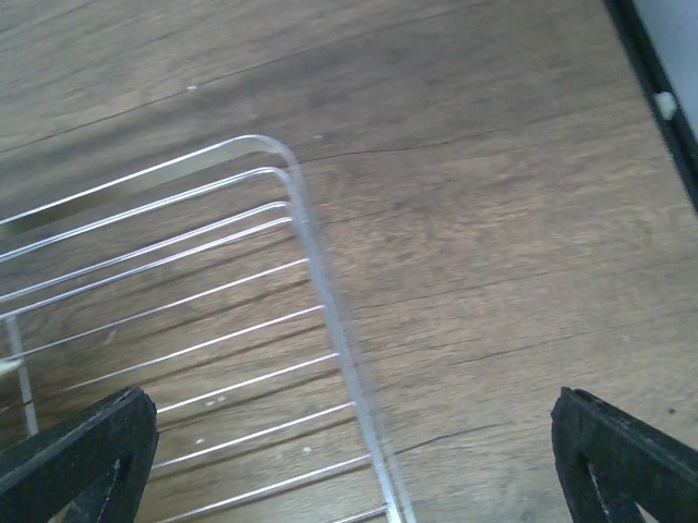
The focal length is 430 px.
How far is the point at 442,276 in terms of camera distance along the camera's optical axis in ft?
0.91

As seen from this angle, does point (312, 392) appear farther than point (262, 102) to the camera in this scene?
No

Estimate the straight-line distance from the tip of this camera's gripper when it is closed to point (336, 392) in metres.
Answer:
0.18

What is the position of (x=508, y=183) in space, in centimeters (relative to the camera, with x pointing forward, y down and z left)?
(28.4, -5.2, -10.8)

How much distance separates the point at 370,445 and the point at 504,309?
12.1cm

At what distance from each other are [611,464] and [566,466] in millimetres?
16

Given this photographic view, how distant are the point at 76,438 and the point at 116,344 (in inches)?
9.84

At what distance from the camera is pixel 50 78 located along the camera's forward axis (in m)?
0.33

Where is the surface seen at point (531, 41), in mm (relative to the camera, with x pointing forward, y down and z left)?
(298, -155, -131)

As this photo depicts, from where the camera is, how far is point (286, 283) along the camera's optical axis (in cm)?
28.6

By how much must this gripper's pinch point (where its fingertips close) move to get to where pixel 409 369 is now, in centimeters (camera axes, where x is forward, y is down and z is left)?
(17.6, 3.5, -3.8)

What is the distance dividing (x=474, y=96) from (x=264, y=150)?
6.00 inches

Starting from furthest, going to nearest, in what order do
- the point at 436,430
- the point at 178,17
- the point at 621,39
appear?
the point at 178,17, the point at 621,39, the point at 436,430

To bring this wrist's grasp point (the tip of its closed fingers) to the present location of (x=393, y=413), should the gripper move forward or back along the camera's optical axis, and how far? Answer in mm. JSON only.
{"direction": "forward", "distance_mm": 173}

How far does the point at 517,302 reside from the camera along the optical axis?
0.27 meters

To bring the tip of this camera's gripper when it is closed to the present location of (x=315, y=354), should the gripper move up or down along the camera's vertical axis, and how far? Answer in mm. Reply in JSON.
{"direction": "down", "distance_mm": 26}

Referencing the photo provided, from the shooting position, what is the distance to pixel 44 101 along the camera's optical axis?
0.32 metres

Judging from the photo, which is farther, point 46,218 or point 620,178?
point 46,218

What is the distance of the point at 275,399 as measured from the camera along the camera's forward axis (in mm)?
276

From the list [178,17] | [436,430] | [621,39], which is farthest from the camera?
[178,17]

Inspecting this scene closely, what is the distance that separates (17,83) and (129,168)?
0.396ft

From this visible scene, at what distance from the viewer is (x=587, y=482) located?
0.266 ft

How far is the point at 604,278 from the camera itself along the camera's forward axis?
270 millimetres

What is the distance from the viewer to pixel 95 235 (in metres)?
0.30

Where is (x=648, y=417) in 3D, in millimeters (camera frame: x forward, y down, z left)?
(256, 95, -183)

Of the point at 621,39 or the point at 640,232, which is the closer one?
the point at 640,232

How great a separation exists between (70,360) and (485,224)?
0.976 feet
